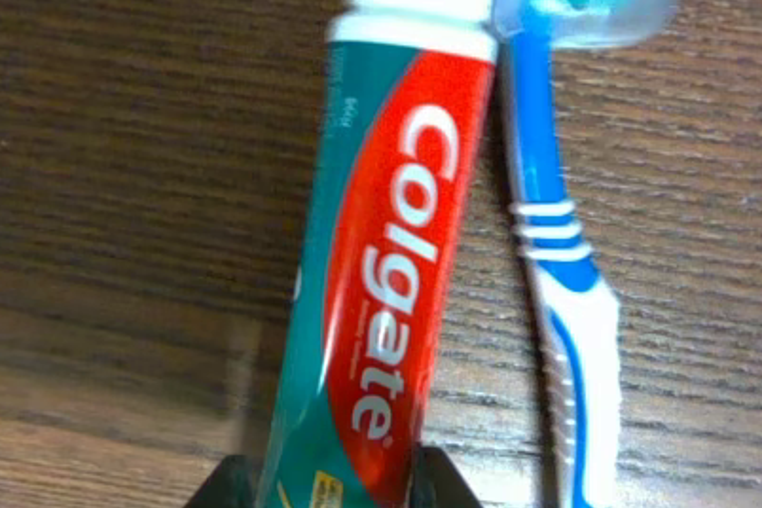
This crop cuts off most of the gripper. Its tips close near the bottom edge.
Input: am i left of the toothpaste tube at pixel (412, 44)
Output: yes
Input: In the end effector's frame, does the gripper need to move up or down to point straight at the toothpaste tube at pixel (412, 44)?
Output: up
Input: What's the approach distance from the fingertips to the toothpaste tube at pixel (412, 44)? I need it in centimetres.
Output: 1.4
